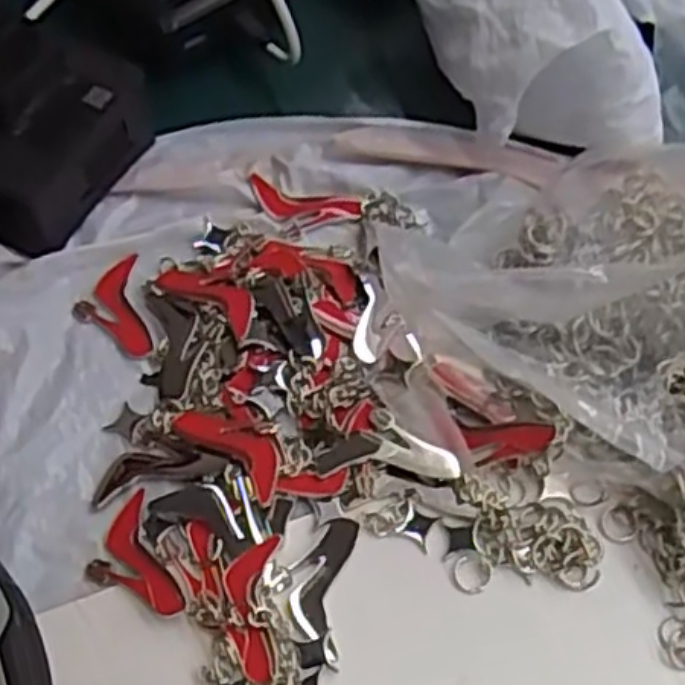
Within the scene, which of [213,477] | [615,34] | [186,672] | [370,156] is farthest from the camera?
[370,156]

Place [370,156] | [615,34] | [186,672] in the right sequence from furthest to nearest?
1. [370,156]
2. [615,34]
3. [186,672]

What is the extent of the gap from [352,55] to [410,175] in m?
0.09

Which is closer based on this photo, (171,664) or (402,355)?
(171,664)

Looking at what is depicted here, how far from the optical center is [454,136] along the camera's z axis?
38.9 centimetres

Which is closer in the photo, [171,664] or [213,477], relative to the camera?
[171,664]

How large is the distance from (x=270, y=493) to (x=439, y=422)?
2.55 inches

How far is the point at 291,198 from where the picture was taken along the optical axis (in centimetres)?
37.7

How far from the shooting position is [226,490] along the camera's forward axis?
0.30 metres

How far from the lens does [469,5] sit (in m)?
0.38

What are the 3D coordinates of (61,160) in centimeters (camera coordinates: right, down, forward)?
(-10.6, -6.6, 35.8)

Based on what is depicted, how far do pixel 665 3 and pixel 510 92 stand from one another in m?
0.11

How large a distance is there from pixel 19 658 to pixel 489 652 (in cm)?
14.5

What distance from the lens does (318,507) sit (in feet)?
0.99

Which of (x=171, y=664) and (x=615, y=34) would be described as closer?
(x=171, y=664)

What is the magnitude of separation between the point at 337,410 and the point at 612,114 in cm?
15.5

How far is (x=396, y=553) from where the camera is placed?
294mm

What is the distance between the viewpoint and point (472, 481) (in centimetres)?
30.3

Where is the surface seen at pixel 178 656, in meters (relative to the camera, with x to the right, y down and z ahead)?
(-0.051, 0.097, 0.269)

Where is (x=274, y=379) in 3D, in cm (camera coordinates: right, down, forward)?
(-2.4, 1.4, 32.4)

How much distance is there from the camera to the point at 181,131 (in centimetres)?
39.7

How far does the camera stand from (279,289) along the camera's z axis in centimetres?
34.7
